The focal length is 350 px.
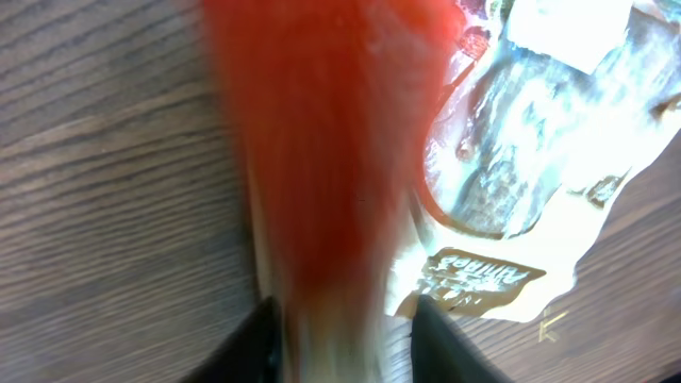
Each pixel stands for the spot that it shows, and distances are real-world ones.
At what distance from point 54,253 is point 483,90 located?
0.731 ft

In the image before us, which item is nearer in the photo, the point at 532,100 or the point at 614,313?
the point at 532,100

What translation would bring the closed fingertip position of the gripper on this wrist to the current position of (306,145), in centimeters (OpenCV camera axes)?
(-1.6, -5.7, 7.3)

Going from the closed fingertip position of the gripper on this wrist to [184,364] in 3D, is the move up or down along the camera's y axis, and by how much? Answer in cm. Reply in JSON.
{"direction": "down", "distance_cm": 7.0}

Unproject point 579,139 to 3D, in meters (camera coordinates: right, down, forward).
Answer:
(0.121, -0.027, 0.174)

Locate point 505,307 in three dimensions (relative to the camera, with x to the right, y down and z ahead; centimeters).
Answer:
(10.8, 7.6, 22.5)

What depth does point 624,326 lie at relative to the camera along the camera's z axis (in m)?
0.278

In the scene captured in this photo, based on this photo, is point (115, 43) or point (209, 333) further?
point (209, 333)

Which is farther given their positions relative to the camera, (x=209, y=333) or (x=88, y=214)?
(x=209, y=333)

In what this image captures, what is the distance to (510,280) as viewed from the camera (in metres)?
0.201

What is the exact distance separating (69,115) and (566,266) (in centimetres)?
26.4

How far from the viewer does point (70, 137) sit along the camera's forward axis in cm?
15.2

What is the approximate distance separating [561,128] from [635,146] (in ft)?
0.166

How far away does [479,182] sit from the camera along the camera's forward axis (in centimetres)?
17.8

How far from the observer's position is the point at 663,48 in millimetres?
158

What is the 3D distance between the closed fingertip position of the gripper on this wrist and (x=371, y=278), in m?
0.104

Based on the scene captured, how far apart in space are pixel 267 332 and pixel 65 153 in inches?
5.61

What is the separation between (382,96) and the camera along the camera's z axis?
165 mm

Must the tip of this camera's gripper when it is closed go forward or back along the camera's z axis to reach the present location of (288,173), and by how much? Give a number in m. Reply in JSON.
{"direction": "forward", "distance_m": 0.076}

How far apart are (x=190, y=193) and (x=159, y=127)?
0.034 meters

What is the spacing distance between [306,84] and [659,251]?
0.938 ft

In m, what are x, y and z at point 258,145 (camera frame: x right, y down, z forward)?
(-0.040, -0.023, 0.165)

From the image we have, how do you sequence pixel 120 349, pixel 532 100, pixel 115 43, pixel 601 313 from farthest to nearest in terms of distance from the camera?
pixel 601 313 > pixel 120 349 > pixel 532 100 > pixel 115 43

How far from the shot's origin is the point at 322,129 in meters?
0.167

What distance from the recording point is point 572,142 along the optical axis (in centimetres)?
17.4

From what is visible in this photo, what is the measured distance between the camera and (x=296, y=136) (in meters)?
0.166

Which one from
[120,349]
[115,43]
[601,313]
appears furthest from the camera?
[601,313]
